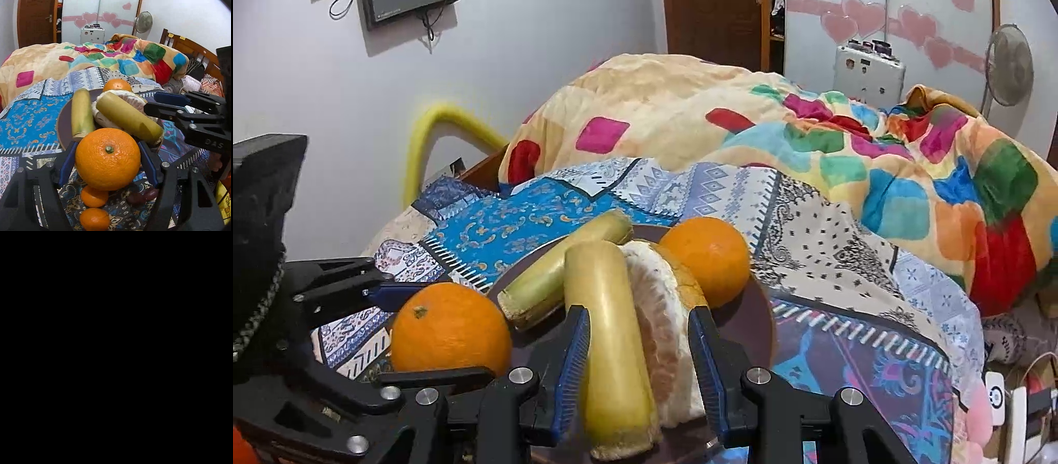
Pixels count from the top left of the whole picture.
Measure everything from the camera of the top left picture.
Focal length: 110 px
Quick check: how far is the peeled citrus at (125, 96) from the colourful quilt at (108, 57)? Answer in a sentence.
The actual distance between the peeled citrus at (125, 96) and the colourful quilt at (108, 57) is close to 48.3 centimeters.
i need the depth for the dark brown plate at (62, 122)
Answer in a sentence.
The camera sees the dark brown plate at (62, 122) at a depth of 17.5 centimeters.
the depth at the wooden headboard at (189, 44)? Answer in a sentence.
The z-distance from the camera to the wooden headboard at (189, 44) is 91.8 centimeters.
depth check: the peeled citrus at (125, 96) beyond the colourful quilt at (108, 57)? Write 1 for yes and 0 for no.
0
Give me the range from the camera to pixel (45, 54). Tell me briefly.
Pixel (45, 54) sits 49.6 centimeters from the camera.
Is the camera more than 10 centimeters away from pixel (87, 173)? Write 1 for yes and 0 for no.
0
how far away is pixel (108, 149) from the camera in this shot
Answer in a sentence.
Judging by eye, pixel (108, 149) is 8.4 centimeters from the camera.
